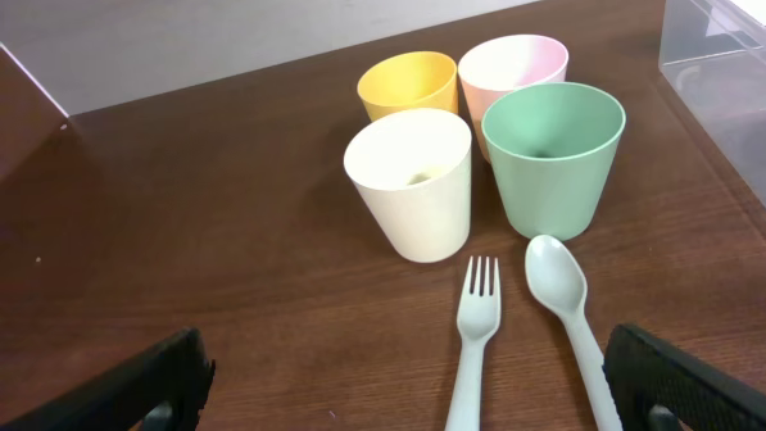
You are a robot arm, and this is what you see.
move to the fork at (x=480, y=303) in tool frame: 42 millimeters right; 95 millimeters down; 130 millimeters forward
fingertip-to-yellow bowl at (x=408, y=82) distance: 285 millimeters
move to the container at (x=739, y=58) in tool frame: 203 millimeters right; 40 millimeters up; 198 millimeters forward
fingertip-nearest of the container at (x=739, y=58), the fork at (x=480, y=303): the fork
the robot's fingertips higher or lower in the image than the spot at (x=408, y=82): lower
